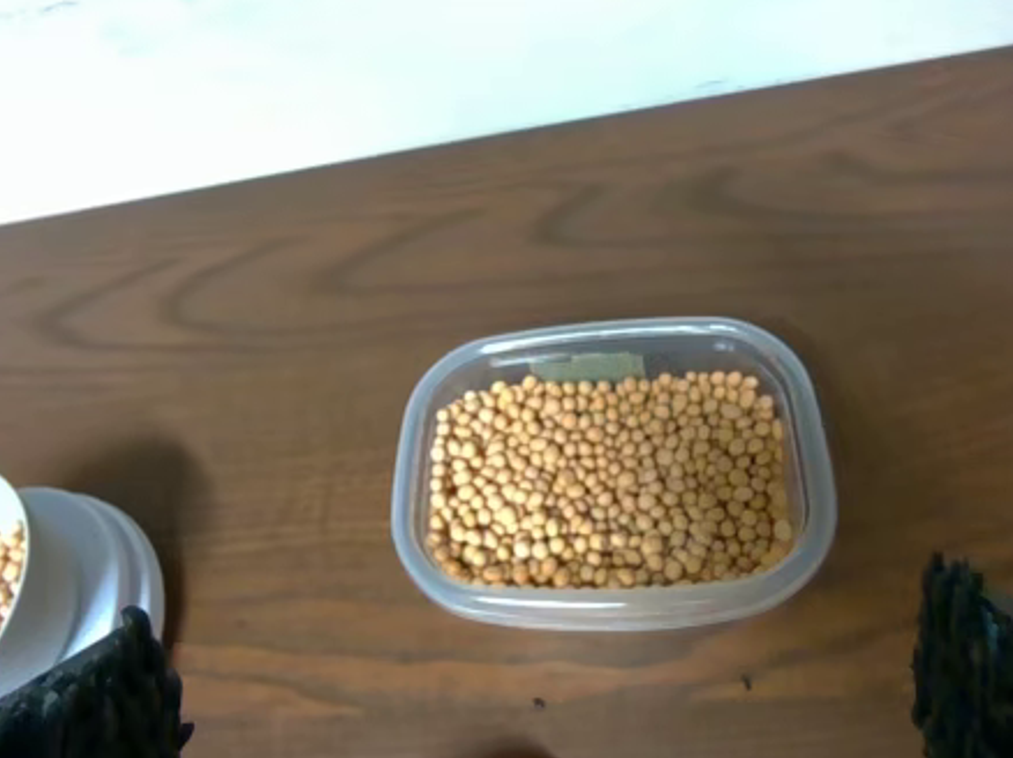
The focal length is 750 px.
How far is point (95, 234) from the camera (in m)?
0.523
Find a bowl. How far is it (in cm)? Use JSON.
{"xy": [646, 345], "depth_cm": 30.8}
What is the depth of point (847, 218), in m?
0.408
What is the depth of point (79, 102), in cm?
46.4
